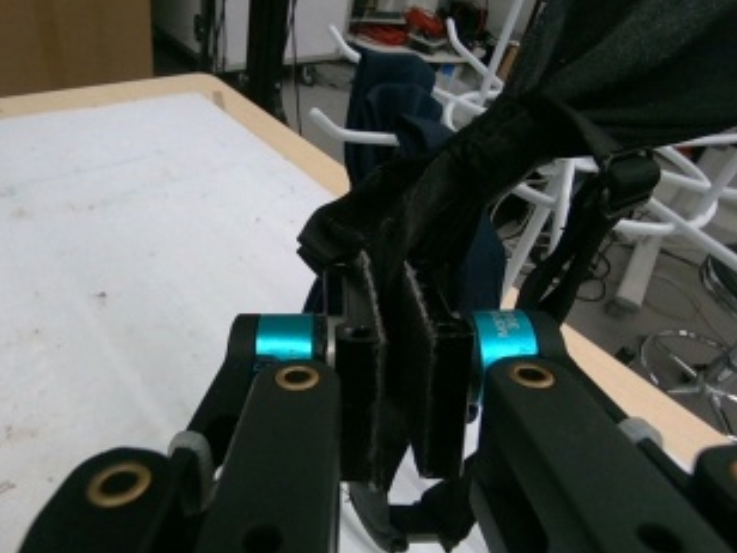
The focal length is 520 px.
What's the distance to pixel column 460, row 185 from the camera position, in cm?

Close to 9 cm.

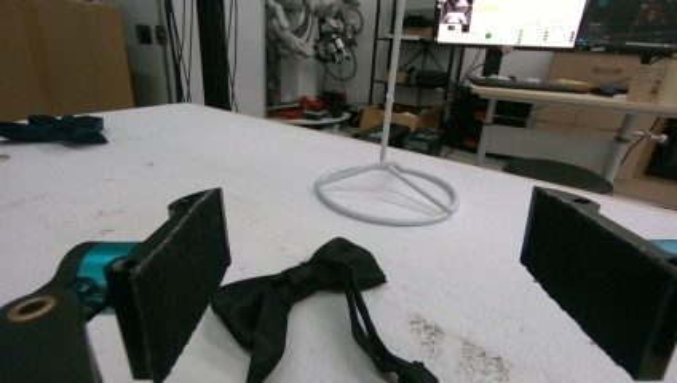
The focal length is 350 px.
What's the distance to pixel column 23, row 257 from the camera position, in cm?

Close to 21 cm.

